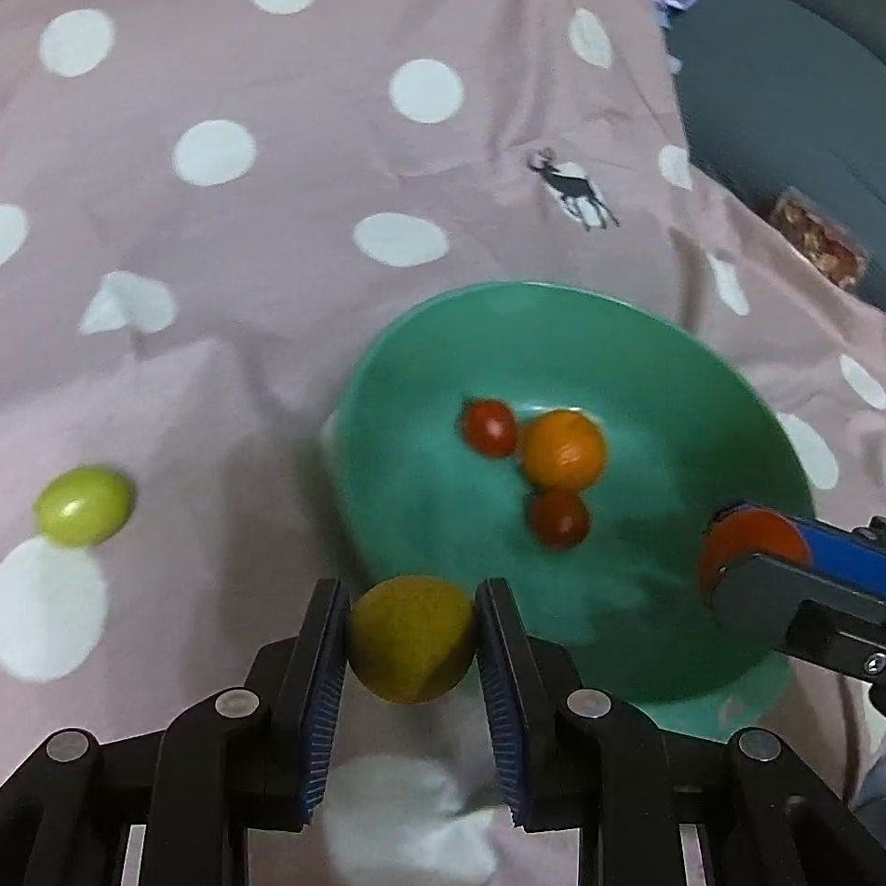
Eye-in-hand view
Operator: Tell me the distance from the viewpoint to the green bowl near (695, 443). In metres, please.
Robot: 0.278
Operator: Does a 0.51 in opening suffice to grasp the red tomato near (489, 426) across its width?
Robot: No.
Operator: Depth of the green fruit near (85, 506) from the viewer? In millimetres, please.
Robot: 221
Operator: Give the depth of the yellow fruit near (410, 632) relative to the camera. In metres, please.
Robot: 0.105
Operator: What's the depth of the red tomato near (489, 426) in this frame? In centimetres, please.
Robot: 28.6
